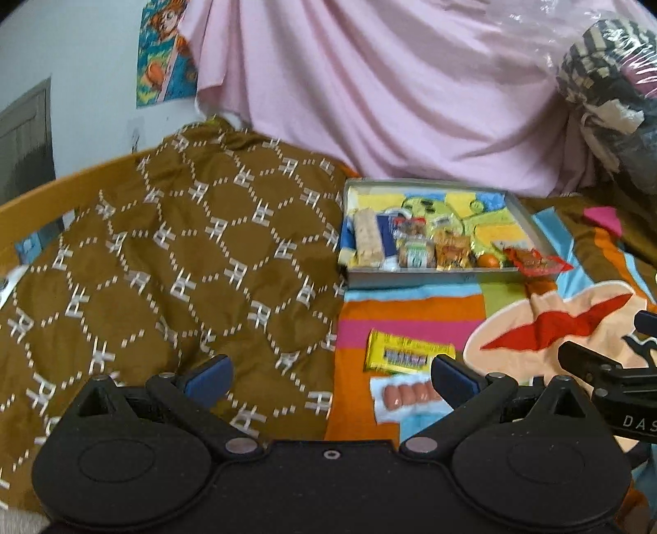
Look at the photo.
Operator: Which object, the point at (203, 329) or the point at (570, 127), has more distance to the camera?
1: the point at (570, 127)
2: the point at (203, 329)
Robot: 1
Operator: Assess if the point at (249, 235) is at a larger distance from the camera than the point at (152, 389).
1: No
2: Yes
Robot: 2
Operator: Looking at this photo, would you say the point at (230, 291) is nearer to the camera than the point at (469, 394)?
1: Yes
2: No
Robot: 2
